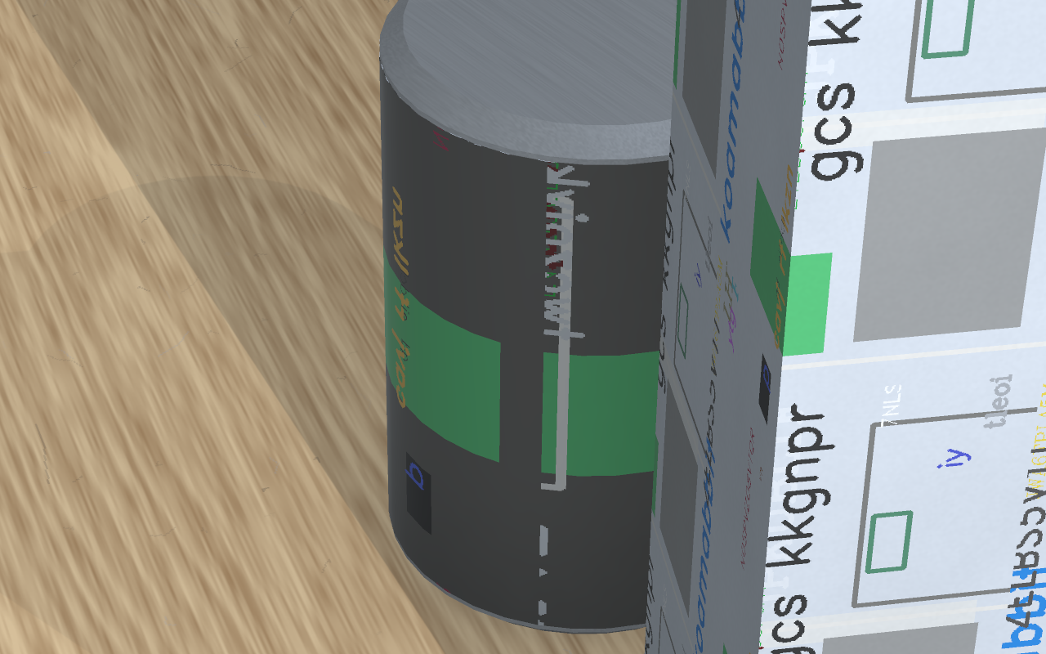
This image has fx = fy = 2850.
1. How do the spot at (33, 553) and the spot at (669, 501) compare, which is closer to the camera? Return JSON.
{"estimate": "spot at (669, 501)"}
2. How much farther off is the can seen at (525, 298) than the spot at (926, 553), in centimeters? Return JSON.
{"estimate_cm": 9.3}
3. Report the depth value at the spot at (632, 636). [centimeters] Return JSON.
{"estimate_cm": 52.4}
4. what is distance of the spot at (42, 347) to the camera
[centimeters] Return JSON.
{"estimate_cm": 59.3}
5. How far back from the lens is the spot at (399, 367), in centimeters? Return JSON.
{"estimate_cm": 51.0}
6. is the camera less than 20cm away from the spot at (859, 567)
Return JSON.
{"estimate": false}
